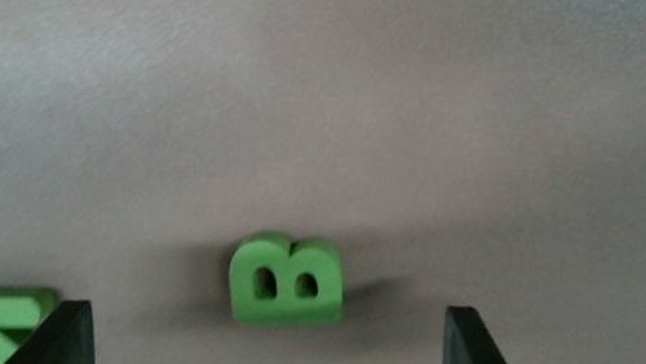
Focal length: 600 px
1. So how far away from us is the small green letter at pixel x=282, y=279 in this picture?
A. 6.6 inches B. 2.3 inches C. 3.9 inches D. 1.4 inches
A
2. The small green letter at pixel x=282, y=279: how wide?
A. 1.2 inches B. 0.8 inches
A
